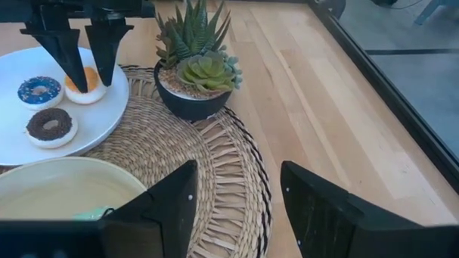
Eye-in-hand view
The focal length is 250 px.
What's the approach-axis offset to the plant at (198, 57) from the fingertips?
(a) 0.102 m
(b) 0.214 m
(b) 0.214 m
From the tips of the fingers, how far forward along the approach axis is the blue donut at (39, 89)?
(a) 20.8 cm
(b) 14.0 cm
(a) 20.8 cm
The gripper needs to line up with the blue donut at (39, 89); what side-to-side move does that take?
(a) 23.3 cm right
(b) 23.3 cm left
(b) 23.3 cm left
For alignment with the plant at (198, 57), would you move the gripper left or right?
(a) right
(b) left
(b) left
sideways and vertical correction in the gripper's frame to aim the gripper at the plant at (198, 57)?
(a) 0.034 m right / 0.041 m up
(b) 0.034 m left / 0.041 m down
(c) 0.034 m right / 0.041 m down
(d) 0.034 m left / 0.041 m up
(d) 0.034 m left / 0.041 m up
